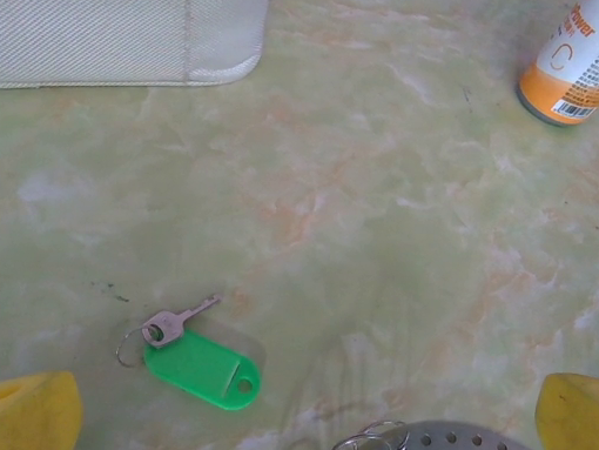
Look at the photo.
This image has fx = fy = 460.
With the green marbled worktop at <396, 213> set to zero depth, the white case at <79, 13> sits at -3.8 cm.
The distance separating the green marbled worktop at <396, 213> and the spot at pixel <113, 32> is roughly 16.9 cm.
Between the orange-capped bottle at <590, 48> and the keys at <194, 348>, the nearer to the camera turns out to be the keys.
